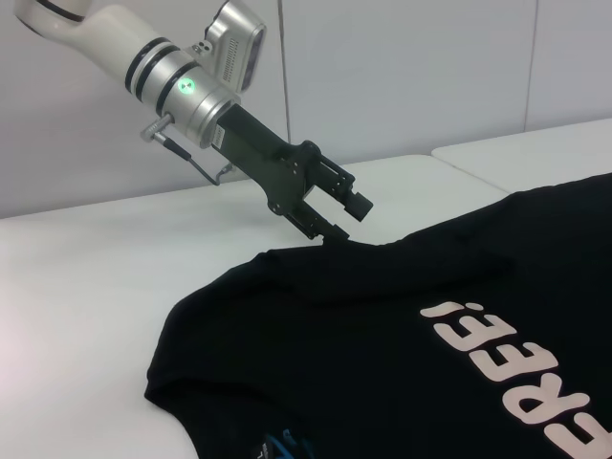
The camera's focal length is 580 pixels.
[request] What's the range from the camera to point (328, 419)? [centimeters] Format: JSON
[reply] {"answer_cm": 34.6}
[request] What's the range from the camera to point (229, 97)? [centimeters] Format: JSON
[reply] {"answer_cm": 51.1}
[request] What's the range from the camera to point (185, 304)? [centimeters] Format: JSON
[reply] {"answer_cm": 46.4}
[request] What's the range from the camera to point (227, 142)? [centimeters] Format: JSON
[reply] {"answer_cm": 51.5}
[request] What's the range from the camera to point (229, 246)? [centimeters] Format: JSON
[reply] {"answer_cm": 59.3}
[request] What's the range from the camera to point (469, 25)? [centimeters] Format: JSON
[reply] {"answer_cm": 81.3}
